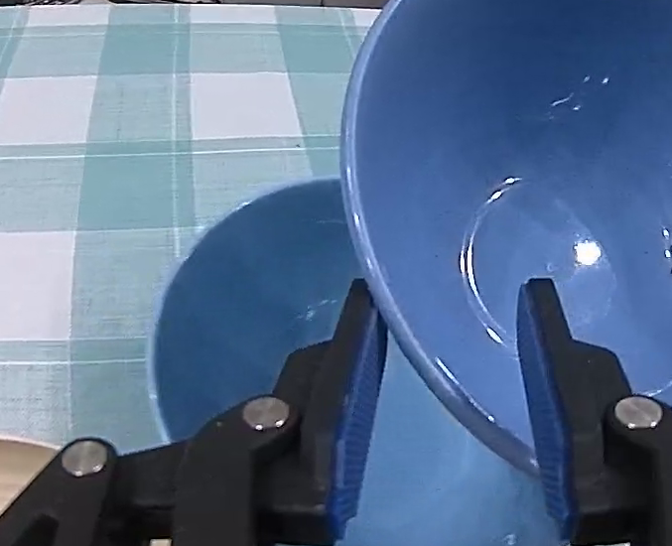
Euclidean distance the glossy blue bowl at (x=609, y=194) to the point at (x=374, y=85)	0.110 metres
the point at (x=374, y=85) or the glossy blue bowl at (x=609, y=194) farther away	the glossy blue bowl at (x=609, y=194)
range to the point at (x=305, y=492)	0.078 metres
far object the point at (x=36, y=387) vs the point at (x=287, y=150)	the point at (x=287, y=150)
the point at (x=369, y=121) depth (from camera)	0.141 metres
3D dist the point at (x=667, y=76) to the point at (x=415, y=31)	0.100 metres
